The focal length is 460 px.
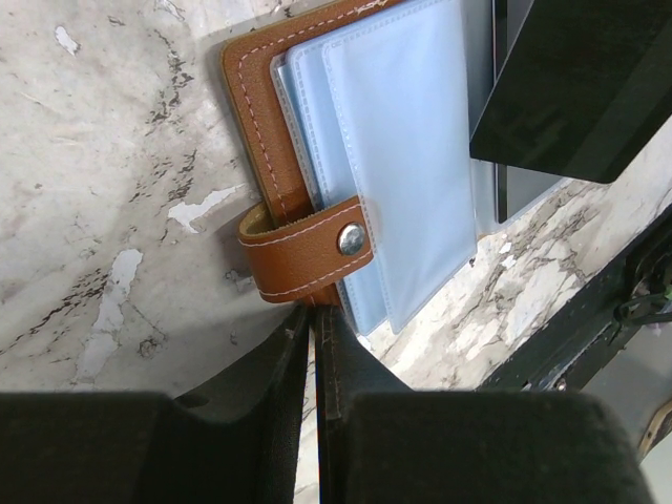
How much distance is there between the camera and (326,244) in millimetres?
121

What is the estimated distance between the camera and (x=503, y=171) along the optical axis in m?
0.170

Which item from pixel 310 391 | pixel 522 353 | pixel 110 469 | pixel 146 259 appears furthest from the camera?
pixel 522 353

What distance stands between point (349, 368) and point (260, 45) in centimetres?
7.3

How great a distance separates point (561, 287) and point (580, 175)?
0.143 metres

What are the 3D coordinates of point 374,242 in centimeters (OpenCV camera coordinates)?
(1.1, -0.3, 13.7)

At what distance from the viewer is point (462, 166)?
0.502ft

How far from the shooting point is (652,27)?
0.117 meters

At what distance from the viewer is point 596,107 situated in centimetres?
13.5

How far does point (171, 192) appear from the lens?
11.0cm

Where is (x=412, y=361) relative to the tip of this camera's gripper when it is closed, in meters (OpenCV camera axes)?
(0.042, 0.029, 0.055)

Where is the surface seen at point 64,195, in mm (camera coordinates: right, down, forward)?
(-58, -12, 96)

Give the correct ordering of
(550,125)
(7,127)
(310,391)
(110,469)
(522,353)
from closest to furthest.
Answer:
(110,469) < (7,127) < (550,125) < (310,391) < (522,353)

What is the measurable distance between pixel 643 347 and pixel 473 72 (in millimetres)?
426

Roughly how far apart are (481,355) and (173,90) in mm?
205

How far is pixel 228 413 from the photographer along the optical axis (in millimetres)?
66

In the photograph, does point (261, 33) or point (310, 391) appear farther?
point (310, 391)

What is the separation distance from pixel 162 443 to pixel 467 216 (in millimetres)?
146

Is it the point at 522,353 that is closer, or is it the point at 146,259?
the point at 146,259

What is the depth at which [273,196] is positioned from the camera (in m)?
0.119

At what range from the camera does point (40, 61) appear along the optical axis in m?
0.085

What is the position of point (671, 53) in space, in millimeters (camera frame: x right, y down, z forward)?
(89, -53, 120)

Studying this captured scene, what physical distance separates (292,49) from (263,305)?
0.073m

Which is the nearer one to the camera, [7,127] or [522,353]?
[7,127]

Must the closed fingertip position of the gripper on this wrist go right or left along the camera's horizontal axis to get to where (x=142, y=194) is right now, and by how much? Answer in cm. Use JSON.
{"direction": "left", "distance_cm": 3.8}

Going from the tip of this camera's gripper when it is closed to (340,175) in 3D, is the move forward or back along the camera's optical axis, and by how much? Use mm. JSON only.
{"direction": "back", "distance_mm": 27}

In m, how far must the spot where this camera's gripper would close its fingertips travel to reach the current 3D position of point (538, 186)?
0.112
